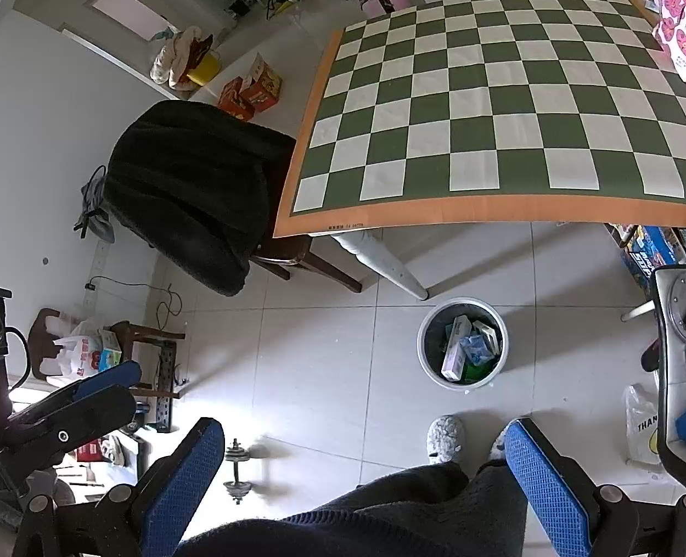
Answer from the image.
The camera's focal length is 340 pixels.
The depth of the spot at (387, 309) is 1241 millimetres.
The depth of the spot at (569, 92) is 409 millimetres.
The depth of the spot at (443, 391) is 1043 millimetres.
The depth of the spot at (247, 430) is 1408 millimetres.
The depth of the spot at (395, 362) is 1162 millimetres.
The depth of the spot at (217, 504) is 1382 millimetres.
